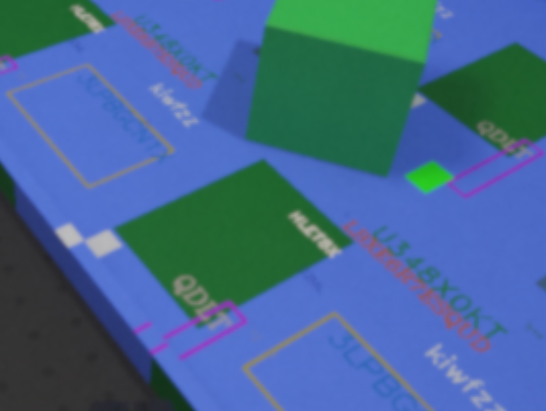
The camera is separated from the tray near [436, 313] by 9.3 in.
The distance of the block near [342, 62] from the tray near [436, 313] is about 2.8 in.
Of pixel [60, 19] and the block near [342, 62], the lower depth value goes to the block near [342, 62].
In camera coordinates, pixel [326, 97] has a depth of 10.0 in.
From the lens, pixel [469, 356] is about 9.0 in away.
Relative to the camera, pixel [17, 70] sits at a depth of 11.0 in.
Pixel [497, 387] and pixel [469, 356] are 0.4 in apart.
